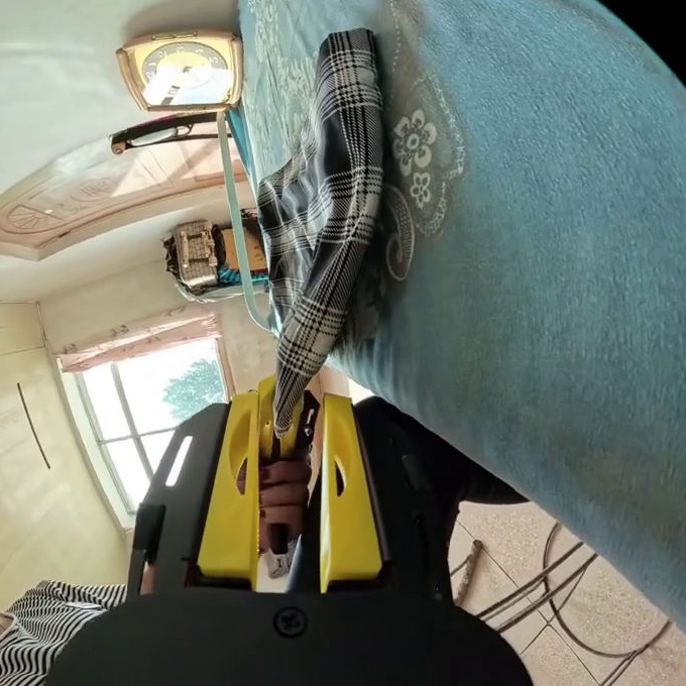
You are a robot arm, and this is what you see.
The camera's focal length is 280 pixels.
estimated depth of point (x=281, y=188) (m) ... 0.43
greater camera distance (point (x=184, y=170), point (x=93, y=532)) ... point (x=93, y=532)
point (x=281, y=188) to point (x=115, y=555) dist (m) ... 5.64
foreground pick, point (x=221, y=335) vs point (x=186, y=272) ... point (x=186, y=272)
point (x=195, y=353) distance to camera (m) ... 3.54
viewer distance to point (x=115, y=555) (m) ... 2.71
range point (x=195, y=353) to point (x=93, y=532) (m) ... 3.33
